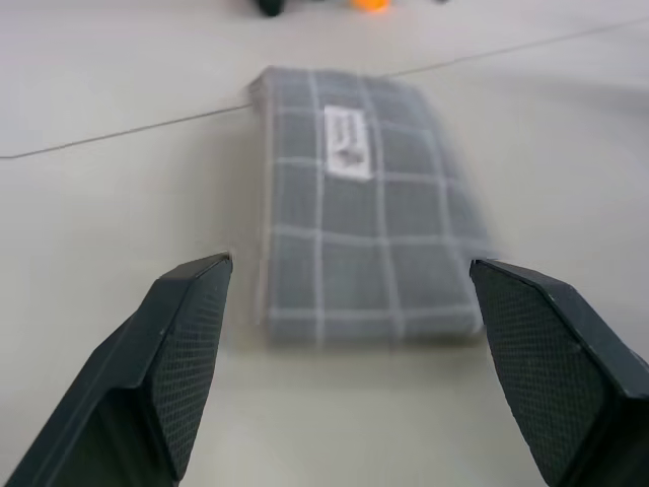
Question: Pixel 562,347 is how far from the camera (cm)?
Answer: About 6.5 cm.

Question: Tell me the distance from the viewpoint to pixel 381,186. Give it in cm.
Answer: About 20.5 cm.

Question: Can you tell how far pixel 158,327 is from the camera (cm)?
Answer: Around 6.4 cm.

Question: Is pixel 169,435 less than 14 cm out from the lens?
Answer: yes

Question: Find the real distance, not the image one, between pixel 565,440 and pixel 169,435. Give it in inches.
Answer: The distance is about 2.5 in.

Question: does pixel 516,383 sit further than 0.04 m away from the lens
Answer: yes

